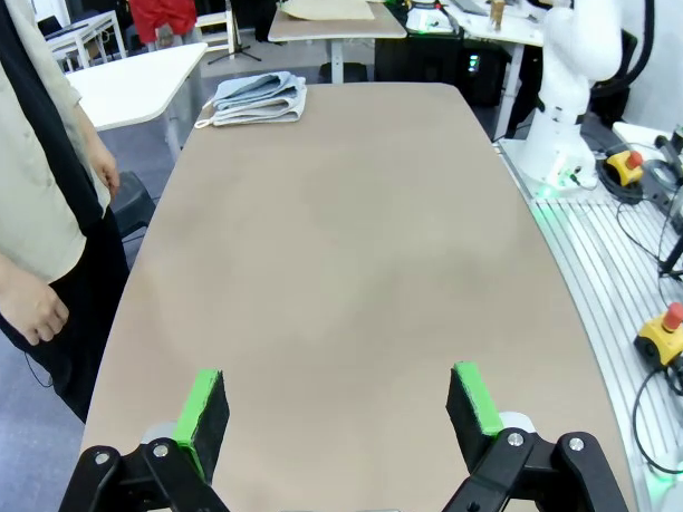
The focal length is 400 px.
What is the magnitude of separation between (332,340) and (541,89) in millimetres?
716

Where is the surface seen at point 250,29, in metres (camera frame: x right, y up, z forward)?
(-0.968, 2.440, 3.828)

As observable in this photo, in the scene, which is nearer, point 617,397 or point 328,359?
point 328,359

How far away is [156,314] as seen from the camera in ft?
1.555

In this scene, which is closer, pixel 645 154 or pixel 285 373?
pixel 285 373

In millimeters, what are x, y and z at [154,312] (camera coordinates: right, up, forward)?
(-237, -72, 476)

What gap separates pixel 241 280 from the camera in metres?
0.511

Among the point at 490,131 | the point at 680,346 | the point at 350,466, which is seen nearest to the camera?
the point at 350,466

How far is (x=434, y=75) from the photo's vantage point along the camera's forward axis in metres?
1.816

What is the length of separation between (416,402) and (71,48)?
13.343 ft

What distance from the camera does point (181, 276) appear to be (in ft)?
1.695

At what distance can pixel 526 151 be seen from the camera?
2.837 feet

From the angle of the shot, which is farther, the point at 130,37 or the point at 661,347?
the point at 130,37

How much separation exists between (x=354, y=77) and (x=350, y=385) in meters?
2.164

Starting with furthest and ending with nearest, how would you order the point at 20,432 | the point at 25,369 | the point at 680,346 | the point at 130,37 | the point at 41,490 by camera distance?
the point at 130,37 > the point at 25,369 > the point at 20,432 > the point at 41,490 > the point at 680,346

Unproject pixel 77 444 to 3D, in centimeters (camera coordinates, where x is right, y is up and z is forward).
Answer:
(-95.7, -68.1, 113.8)

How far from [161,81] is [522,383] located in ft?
3.817

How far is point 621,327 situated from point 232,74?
11.309 ft

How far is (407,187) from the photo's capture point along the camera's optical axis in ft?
2.073

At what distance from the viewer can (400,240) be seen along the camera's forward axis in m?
0.553

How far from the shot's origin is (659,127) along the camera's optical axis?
2.388 metres

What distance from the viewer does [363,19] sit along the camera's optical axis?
67.69 inches

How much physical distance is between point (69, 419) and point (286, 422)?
1.346m
